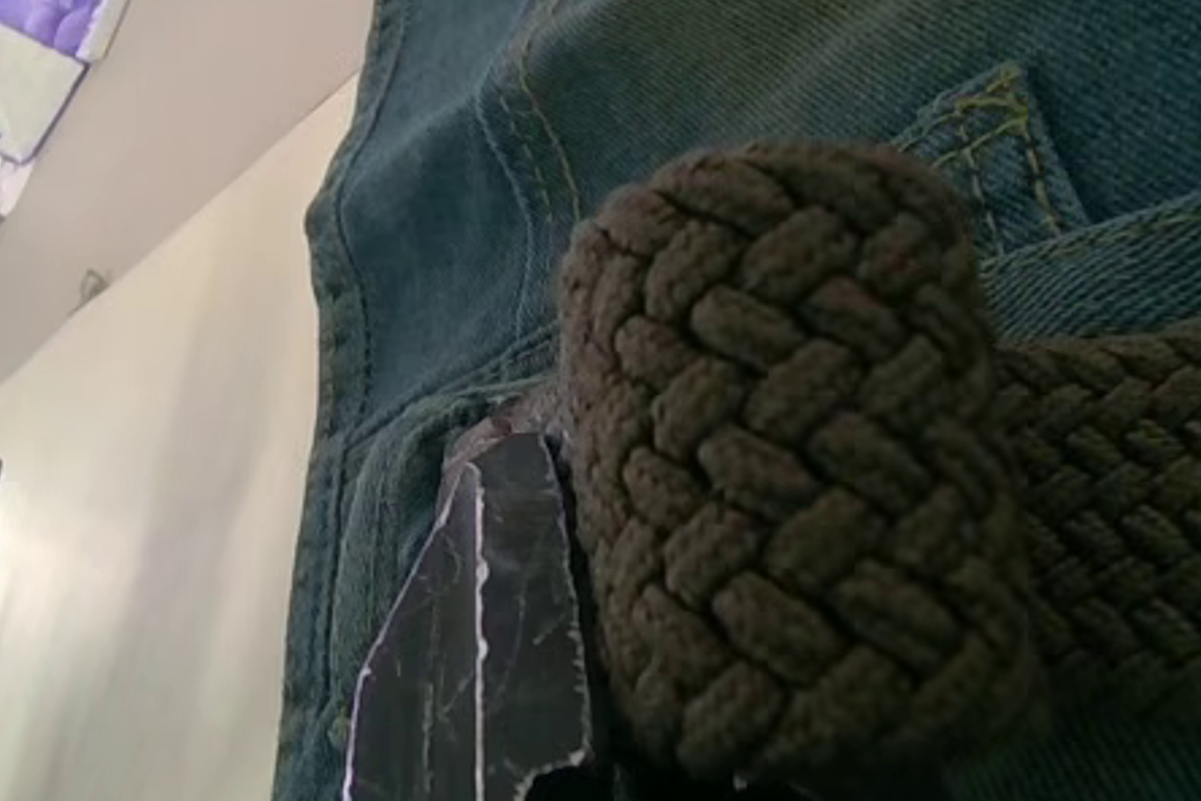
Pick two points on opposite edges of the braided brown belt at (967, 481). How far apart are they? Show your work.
Actual size ≈ 3.0 cm
Opposite edges: (967, 228), (967, 750)
Apparent size = 750 − 228 = 522 px
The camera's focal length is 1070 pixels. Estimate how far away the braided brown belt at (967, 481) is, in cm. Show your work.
Distance from the camera = focal length × actual size / apparent size = 1070 × 3.0 / 522 = 6.1 cm
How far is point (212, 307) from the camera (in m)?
0.32
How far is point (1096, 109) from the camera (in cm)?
10.8
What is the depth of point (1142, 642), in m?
0.07
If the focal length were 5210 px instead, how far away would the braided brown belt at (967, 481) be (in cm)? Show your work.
Distance from the camera = focal length × actual size / apparent size = 5210 × 3.0 / 522 = 29.9 cm
